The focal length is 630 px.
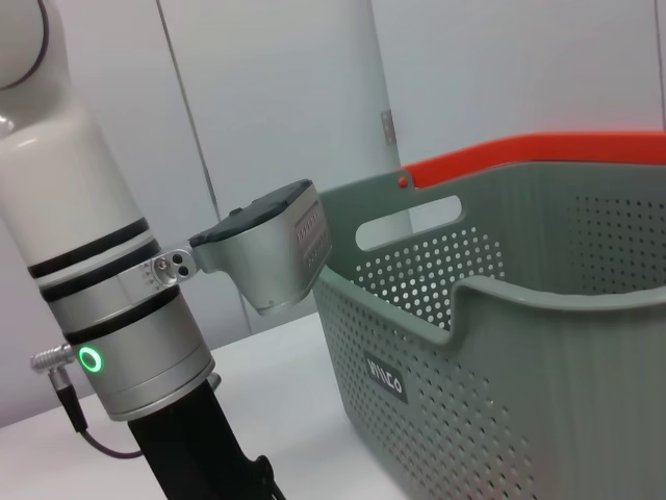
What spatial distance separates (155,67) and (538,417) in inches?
23.88

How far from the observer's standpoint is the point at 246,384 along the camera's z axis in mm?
662

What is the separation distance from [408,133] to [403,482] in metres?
0.47

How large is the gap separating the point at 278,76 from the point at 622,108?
1.350ft

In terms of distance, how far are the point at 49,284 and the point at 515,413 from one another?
218 millimetres

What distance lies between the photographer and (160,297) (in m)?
0.31

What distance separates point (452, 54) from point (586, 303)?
506 millimetres

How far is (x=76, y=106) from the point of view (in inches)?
11.94

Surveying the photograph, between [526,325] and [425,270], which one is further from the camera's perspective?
[425,270]

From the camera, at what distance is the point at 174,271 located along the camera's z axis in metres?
0.31

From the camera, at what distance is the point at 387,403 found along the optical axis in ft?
1.33

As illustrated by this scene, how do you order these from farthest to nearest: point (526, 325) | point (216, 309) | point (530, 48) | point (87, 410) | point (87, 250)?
point (216, 309), point (87, 410), point (530, 48), point (87, 250), point (526, 325)

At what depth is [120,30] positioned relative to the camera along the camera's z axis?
2.275 ft

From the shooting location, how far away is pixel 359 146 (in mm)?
821

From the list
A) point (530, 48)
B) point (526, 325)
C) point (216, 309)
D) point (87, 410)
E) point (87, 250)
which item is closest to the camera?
point (526, 325)

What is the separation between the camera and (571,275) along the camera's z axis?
570 millimetres

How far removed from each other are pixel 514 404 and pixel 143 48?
0.60m

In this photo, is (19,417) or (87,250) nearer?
(87,250)

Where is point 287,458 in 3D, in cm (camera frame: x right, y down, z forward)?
(-4.2, 16.7, 51.6)

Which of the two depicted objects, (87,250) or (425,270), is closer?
(87,250)

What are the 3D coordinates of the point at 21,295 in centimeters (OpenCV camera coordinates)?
(-36.0, 4.7, 72.1)

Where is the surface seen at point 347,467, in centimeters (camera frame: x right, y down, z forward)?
(0.6, 16.4, 48.7)

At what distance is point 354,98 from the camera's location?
80.3 cm
